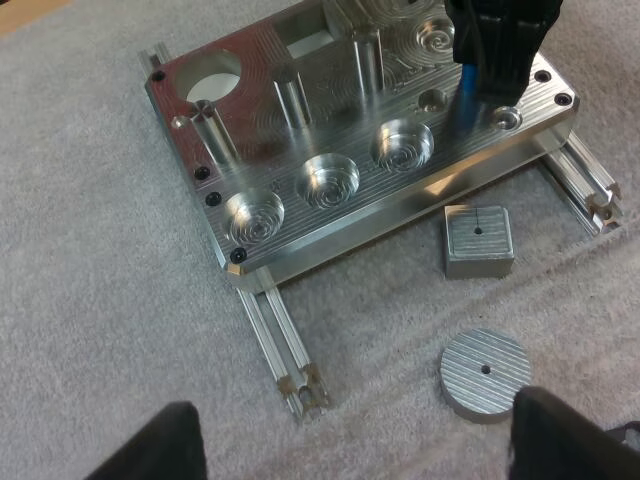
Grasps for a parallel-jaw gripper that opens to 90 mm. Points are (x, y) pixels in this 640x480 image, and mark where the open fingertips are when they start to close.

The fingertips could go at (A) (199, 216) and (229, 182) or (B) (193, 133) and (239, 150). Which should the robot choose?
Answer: B

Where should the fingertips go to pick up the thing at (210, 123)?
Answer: [[190, 154], [244, 128]]

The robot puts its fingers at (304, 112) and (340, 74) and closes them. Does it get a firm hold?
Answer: No

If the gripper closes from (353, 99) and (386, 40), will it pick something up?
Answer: Yes

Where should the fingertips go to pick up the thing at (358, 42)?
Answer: [[340, 74], [399, 65]]

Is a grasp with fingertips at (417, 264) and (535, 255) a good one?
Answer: Yes

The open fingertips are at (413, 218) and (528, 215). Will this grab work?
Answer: No

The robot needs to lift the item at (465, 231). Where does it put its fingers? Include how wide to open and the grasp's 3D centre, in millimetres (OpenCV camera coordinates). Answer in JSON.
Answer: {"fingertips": [[421, 261], [531, 252]], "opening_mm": 70, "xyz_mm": [93, 4, 396]}

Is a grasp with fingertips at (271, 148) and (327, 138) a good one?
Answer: No

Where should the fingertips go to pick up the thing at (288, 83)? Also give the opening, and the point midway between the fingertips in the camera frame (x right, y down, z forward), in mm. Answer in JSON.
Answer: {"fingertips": [[266, 115], [323, 98]], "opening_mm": 38, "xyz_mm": [-24, -92, 390]}

